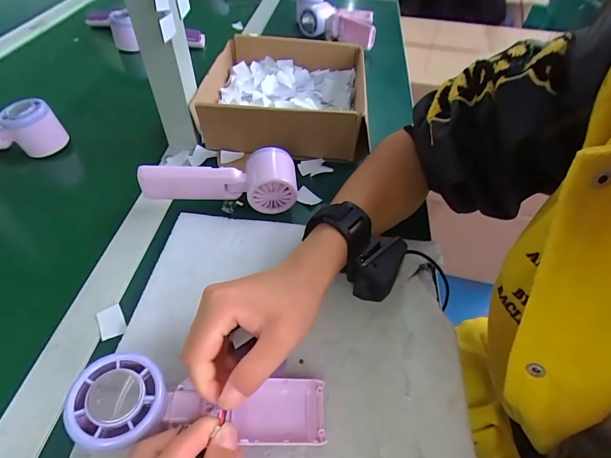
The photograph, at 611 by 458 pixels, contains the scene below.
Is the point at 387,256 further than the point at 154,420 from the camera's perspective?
Yes

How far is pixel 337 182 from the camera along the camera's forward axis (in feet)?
1.455

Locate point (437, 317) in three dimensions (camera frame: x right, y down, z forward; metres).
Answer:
(0.118, 0.080, 0.324)

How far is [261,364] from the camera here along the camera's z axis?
0.228m

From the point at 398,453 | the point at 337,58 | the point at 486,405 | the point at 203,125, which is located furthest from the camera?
the point at 337,58

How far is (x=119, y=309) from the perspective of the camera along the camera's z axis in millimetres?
325

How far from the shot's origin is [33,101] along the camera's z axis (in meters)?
0.443

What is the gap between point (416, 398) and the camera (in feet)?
0.913

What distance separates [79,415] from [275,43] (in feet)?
1.678

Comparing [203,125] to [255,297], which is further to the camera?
[203,125]

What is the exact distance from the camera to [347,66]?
581mm

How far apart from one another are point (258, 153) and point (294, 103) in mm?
167

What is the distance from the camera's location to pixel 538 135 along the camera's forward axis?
0.914 ft

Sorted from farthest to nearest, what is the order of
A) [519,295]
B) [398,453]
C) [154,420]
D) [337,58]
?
[337,58], [519,295], [398,453], [154,420]

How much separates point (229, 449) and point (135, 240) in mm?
247

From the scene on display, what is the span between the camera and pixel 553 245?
0.197m

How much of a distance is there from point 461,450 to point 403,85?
42.79 inches

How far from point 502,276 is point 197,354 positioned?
0.254 m

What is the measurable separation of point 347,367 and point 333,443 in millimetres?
56

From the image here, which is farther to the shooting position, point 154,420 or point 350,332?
point 350,332

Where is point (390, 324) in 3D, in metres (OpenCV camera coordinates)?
(0.075, 0.084, 0.315)

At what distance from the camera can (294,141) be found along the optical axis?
45.3 cm

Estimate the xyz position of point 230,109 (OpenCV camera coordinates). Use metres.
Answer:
(-0.088, -0.140, 0.419)
